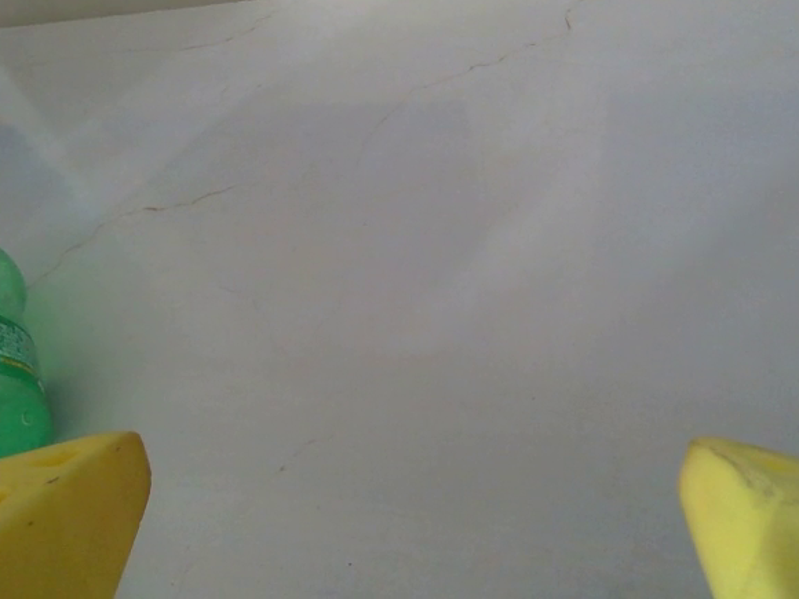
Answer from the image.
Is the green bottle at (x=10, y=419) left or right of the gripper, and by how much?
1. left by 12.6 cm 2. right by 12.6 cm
1.
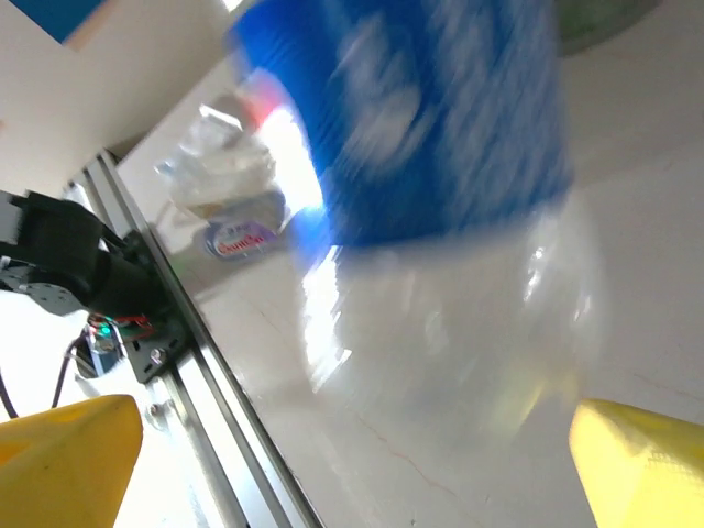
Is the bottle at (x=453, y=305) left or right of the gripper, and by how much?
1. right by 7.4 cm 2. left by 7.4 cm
1.
